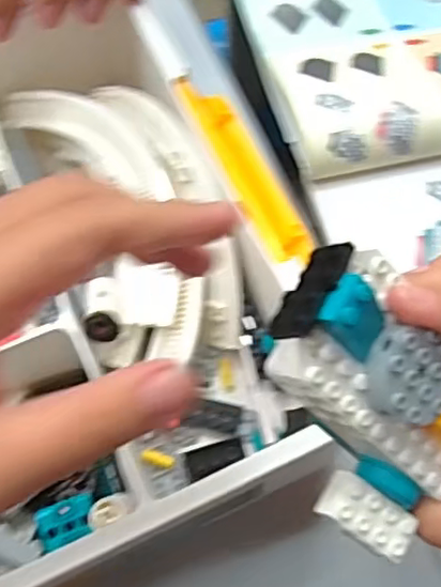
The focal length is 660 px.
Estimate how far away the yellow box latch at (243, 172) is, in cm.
35.3
